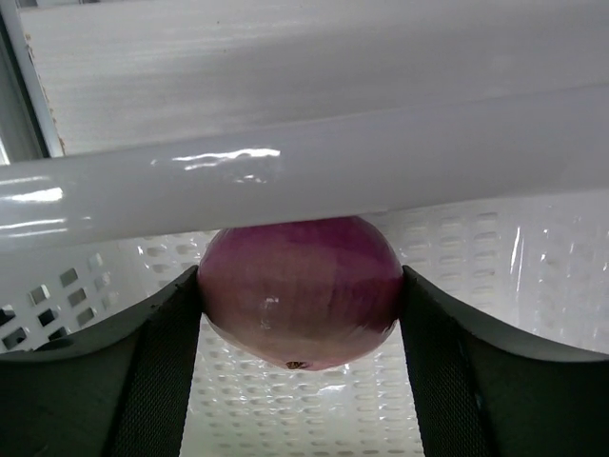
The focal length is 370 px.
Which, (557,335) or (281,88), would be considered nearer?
(281,88)

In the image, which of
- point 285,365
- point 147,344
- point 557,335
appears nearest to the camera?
point 147,344

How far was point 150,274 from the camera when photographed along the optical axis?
0.187m

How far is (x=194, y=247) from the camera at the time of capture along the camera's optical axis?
179 mm

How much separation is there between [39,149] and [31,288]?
8.0 centimetres

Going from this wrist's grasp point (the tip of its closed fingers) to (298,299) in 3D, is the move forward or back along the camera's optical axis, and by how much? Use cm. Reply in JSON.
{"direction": "back", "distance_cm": 3.2}

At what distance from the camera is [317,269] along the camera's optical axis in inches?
4.61

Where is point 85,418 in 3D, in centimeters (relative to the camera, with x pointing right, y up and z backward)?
(-3.9, -3.4, -6.4)

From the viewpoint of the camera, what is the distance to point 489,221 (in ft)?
0.536

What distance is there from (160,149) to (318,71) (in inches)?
3.49

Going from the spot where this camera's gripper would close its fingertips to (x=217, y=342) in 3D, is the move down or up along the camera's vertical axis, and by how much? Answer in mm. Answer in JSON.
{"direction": "down", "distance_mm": 45}

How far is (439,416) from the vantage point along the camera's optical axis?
0.328ft

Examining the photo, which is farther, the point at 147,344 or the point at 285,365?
the point at 285,365

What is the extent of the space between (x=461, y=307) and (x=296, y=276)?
49 mm

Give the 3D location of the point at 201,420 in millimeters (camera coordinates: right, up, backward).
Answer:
(-64, -120, -226)

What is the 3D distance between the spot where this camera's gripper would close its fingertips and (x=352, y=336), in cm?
3.7

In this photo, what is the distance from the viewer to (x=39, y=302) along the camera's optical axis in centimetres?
14.5

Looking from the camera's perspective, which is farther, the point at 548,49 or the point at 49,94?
the point at 49,94

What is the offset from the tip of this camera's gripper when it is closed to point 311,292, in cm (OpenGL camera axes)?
(0.4, -0.3, 3.2)

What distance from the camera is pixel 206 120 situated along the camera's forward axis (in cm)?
16.1

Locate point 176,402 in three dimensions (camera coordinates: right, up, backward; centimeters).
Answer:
(-3.8, -5.2, -10.7)

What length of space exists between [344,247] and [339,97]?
0.220ft

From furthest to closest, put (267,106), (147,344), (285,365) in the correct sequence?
(267,106) > (285,365) > (147,344)

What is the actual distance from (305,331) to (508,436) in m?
0.065

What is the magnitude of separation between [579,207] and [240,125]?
0.149m

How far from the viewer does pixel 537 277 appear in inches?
6.68

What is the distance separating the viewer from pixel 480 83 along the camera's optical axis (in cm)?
14.5
